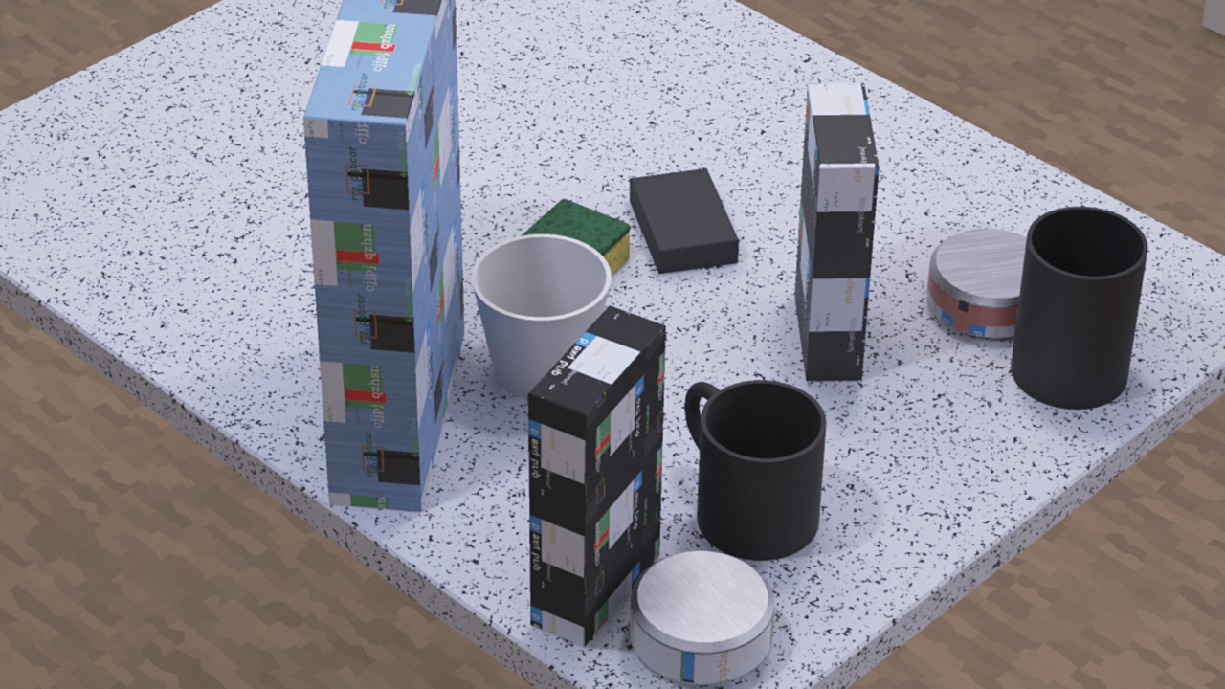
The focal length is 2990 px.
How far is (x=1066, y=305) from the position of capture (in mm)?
1901

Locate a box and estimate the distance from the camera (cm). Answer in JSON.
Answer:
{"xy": [595, 474], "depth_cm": 170.4}

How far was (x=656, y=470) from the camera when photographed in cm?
178.7

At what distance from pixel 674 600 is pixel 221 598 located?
1.231 m

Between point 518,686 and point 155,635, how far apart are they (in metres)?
0.356

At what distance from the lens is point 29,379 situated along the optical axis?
316.9cm

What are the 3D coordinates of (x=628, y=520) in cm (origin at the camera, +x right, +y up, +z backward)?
(0.9, -10.4, -177.3)

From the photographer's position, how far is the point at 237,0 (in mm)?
2321

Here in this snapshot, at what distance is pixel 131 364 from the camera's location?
6.493ft

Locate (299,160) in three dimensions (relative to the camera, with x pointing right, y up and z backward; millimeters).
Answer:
(-226, 133, -2158)

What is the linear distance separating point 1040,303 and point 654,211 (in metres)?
0.303

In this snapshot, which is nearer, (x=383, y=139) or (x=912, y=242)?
(x=383, y=139)

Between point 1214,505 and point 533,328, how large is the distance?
1323mm

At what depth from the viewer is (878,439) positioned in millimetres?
1927

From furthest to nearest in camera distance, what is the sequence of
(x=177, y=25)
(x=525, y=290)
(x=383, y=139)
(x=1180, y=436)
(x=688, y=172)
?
(x=1180, y=436) → (x=177, y=25) → (x=688, y=172) → (x=525, y=290) → (x=383, y=139)

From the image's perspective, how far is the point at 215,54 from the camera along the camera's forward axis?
226.3 centimetres

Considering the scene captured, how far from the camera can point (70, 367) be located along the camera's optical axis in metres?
3.184

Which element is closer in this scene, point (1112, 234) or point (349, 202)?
point (349, 202)
